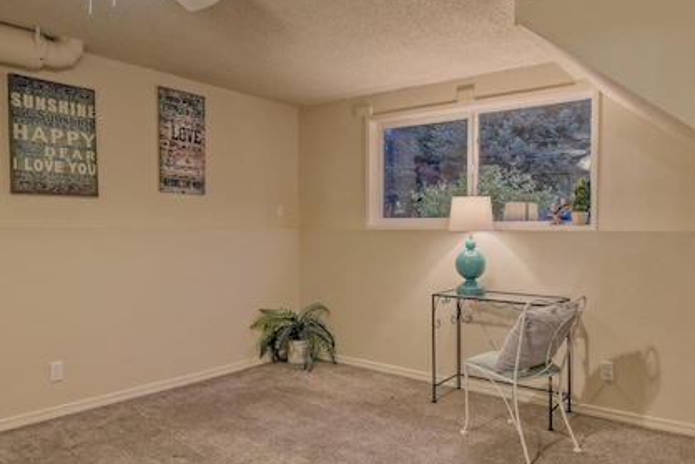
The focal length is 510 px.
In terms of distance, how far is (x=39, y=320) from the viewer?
324 cm

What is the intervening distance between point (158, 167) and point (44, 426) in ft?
6.09

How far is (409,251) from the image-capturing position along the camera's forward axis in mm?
4110

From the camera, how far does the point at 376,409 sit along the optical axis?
3325 mm

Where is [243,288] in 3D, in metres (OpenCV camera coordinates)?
(-0.88, 0.48, 4.41)

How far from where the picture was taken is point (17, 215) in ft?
10.5

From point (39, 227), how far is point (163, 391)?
1421 millimetres

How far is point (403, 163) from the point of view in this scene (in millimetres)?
4386

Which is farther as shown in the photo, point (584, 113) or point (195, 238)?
point (195, 238)

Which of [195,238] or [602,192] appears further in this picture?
[195,238]

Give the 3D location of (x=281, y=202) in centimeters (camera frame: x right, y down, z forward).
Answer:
(-60, -28, 480)

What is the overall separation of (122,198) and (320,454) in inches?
89.0

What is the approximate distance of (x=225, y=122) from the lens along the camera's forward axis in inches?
171

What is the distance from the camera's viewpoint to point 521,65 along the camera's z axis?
3.51 m

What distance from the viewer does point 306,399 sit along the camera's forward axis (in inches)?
140

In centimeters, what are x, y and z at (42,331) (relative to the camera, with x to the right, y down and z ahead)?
(-188, 62, 325)

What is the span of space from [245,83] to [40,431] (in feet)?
9.04

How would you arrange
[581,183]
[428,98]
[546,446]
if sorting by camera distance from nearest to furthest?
[546,446] → [581,183] → [428,98]

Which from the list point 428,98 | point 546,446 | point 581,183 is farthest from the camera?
point 428,98

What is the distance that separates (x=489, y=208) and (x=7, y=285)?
3.06 meters

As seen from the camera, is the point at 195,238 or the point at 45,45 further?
the point at 195,238

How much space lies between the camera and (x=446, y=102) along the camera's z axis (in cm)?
395

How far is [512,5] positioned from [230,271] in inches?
115
